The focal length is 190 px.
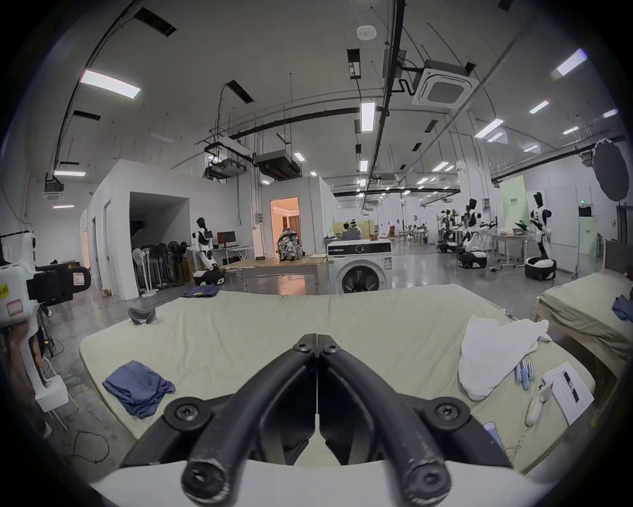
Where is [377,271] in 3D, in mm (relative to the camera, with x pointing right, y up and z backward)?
(558, -162, -1648)

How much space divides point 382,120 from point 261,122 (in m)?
4.257

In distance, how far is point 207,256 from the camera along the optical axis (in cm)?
380.2

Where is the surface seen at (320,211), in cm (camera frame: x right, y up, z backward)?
(16.2, 153.5, -669.9)

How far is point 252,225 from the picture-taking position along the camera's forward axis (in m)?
6.406

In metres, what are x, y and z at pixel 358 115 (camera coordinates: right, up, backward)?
(1.581, 5.207, -5.693)

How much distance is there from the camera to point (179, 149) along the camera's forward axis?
5338 mm

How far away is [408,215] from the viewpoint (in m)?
7.615

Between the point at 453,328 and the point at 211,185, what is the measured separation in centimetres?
687.6

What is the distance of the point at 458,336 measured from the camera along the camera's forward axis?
1.660 ft

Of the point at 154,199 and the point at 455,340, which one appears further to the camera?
the point at 154,199

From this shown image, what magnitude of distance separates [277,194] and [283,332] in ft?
22.359

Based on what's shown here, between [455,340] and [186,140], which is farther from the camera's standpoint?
[186,140]

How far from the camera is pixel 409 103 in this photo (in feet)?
15.271

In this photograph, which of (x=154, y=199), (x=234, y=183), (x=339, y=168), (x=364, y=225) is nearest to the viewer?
(x=154, y=199)

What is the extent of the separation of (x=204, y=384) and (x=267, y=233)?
22.656 ft

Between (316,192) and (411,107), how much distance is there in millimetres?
4938

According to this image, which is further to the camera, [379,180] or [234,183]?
[379,180]

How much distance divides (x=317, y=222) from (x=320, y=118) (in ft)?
13.452

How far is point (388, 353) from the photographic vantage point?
52.4 cm

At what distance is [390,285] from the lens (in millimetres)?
1642

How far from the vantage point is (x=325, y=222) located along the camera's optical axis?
715.8 centimetres

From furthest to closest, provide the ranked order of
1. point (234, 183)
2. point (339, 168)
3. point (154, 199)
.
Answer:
point (339, 168)
point (234, 183)
point (154, 199)
